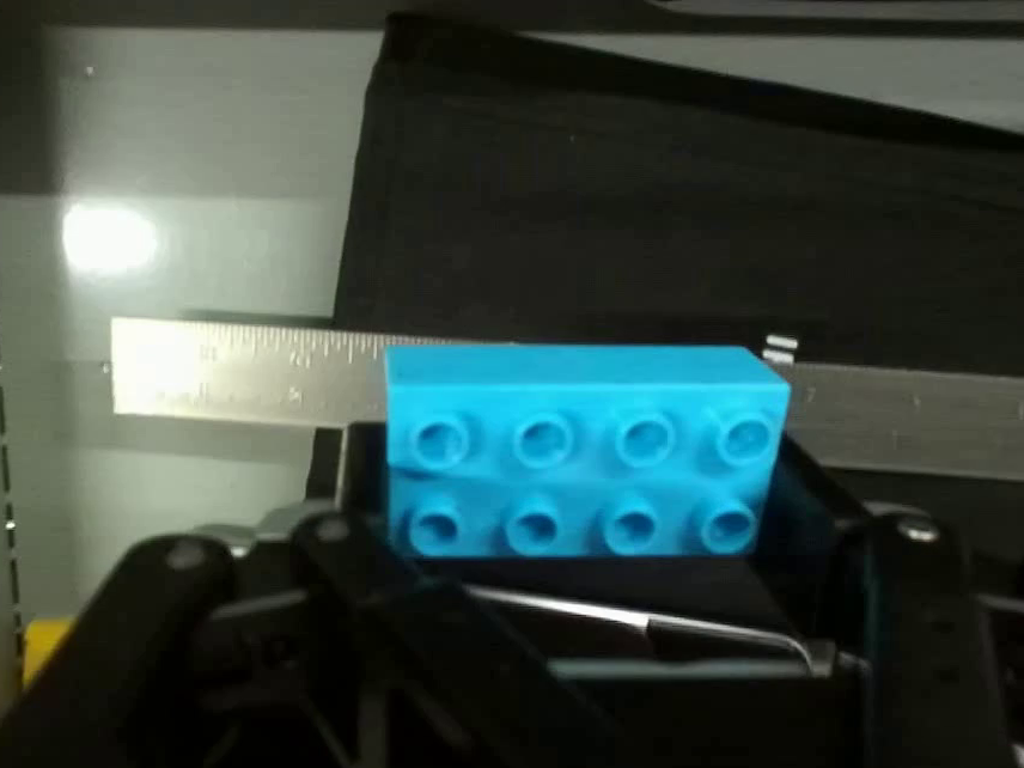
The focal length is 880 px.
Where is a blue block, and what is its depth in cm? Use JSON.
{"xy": [572, 450], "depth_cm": 14.6}
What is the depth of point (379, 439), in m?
0.152
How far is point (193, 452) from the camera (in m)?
0.278
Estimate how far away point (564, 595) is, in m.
0.256
